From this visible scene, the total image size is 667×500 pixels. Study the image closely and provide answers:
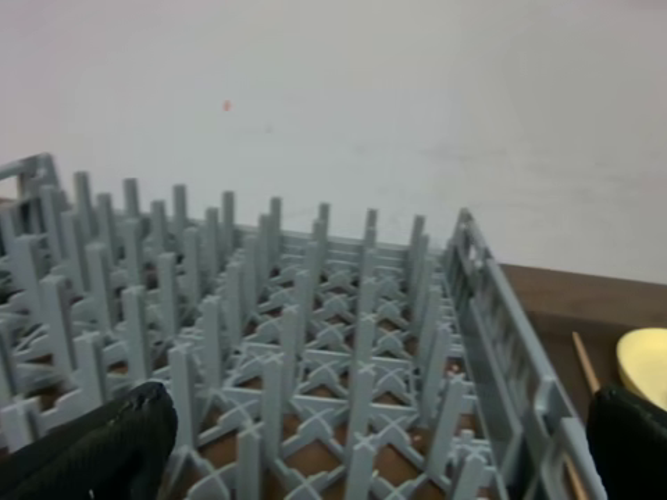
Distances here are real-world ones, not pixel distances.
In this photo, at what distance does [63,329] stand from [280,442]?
7.18 inches

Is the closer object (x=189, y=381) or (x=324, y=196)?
(x=189, y=381)

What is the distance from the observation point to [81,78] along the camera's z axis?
23.15 inches

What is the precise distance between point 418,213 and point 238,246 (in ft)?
0.786

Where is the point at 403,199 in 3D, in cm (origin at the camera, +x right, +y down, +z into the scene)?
(9.5, -6.8, 60.2)

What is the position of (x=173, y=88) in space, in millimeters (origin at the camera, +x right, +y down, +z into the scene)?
(-198, -201, 580)

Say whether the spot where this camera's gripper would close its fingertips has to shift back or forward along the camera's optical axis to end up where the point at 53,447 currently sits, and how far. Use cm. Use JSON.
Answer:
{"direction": "back", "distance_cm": 2.4}

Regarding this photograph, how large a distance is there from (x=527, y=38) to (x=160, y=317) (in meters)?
0.498

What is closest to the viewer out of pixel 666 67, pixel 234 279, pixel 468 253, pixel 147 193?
pixel 234 279

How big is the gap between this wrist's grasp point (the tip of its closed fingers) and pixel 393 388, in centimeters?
27.6

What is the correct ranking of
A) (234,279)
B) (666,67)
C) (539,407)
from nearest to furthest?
1. (539,407)
2. (234,279)
3. (666,67)

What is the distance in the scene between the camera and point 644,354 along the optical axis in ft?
1.402

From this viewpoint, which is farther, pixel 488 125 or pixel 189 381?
pixel 488 125

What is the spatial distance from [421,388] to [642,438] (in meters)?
0.275

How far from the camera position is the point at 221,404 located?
33.7cm

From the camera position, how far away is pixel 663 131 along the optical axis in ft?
1.736

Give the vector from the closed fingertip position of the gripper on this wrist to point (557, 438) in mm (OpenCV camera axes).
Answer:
(110, 65, 131)

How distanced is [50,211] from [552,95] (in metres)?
0.581

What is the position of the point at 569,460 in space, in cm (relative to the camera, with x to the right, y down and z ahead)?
(11.6, 10.4, 21.2)

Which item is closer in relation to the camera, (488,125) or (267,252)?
(267,252)

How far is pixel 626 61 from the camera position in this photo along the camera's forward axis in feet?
1.656

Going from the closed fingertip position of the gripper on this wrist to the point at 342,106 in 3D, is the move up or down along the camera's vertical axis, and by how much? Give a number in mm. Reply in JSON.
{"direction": "up", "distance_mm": 213}

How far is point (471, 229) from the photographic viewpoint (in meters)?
0.458

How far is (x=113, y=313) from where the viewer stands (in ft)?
1.316

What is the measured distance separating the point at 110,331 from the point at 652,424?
40.6 centimetres

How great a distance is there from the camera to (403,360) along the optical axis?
0.386 metres

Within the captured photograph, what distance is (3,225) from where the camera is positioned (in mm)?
474
